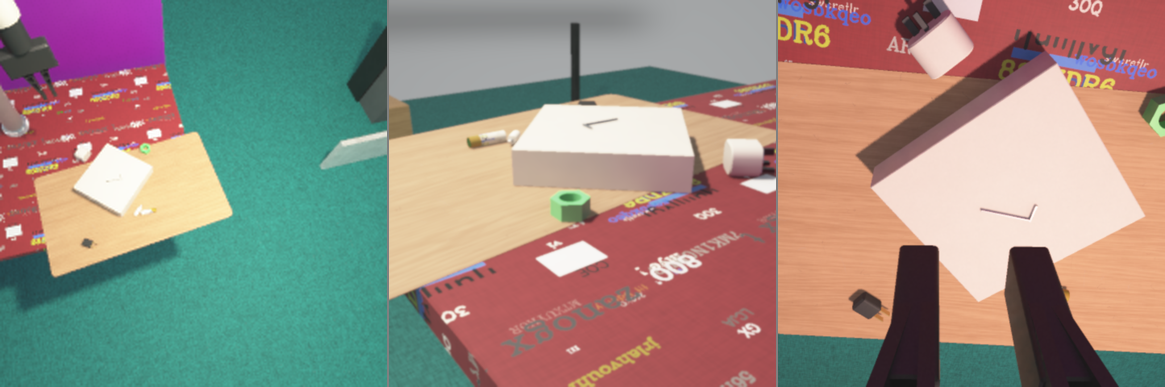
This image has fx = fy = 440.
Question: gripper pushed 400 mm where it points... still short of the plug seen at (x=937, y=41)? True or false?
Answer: False.

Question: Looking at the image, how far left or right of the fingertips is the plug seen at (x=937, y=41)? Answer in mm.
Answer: 8 mm left.

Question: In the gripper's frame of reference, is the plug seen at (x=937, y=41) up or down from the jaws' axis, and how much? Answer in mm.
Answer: 2 mm up.

